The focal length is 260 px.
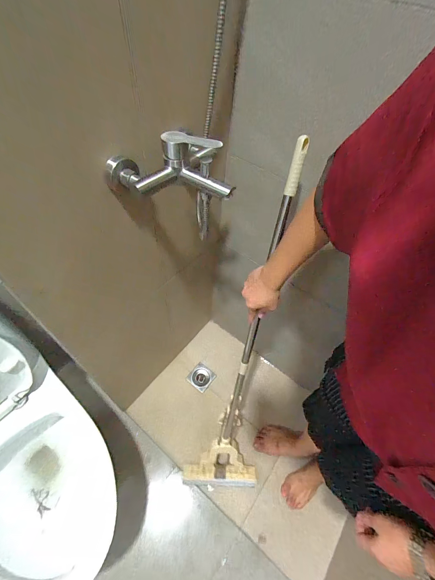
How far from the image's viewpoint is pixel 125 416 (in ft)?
3.619

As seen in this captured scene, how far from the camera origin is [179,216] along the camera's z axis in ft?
2.668

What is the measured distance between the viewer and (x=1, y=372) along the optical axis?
24.83 inches

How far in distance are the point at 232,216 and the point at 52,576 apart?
99.4cm

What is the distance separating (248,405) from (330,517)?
0.463 m

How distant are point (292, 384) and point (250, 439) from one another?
31.1 cm

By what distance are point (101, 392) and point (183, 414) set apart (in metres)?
0.359

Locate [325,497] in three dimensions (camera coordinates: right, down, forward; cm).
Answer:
(39.3, 75.1, 94.4)

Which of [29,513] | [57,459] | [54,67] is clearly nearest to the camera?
[54,67]

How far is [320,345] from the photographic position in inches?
37.99

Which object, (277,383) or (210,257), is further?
(277,383)

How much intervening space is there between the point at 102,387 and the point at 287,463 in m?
0.813

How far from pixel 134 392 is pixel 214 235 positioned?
2.537 feet

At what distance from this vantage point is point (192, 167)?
476mm

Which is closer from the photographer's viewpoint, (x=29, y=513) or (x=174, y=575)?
(x=29, y=513)

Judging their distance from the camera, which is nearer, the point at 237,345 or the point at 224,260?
the point at 224,260

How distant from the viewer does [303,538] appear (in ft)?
2.908

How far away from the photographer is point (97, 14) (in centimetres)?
35.0

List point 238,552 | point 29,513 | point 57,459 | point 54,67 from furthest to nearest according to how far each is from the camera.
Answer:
point 238,552, point 57,459, point 29,513, point 54,67

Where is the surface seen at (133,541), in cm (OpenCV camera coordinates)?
(-29.2, 87.1, 90.6)

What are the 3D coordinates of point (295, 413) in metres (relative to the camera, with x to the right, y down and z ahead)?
(0.346, 0.544, 1.149)

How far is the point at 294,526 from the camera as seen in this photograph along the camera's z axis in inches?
35.83

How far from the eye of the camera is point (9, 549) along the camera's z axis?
627 mm
